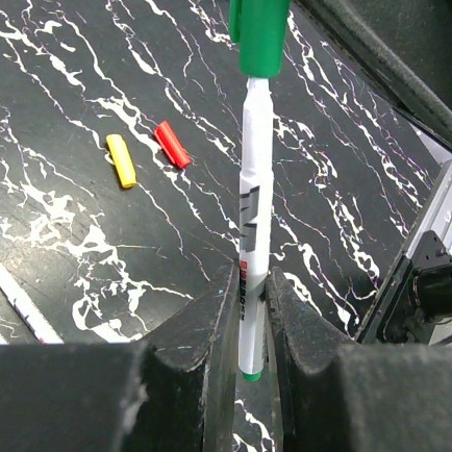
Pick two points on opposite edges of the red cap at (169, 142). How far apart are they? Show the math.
True size ≈ 4.1 cm
Edges: (158, 125), (185, 166)
Size in the image = √((185 - 158)² + (166 - 125)²) = 49 px
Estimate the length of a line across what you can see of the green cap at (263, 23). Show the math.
True size ≈ 1.4 cm
Edges: (230, 22), (286, 25)
Size in the image = √((286 - 230)² + (25 - 22)²) = 56 px
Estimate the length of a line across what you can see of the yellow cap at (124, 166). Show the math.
True size ≈ 4.4 cm
Edges: (113, 134), (131, 186)
Size in the image = √((131 - 113)² + (186 - 134)²) = 55 px
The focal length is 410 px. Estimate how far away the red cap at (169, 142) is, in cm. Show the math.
Depth = focal length × true size / size in the image = 410 × 4.1 / 49 = 34.3 cm
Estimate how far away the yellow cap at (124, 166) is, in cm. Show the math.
Depth = focal length × true size / size in the image = 410 × 4.4 / 55 = 32.8 cm
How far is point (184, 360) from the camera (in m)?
0.067
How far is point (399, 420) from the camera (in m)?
0.031
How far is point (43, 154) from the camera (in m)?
0.294
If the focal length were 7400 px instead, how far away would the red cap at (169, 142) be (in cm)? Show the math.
Depth = focal length × true size / size in the image = 7400 × 4.1 / 49 = 619.2 cm
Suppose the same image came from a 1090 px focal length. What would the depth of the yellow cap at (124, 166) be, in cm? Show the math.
Depth = focal length × true size / size in the image = 1090 × 4.4 / 55 = 87.2 cm
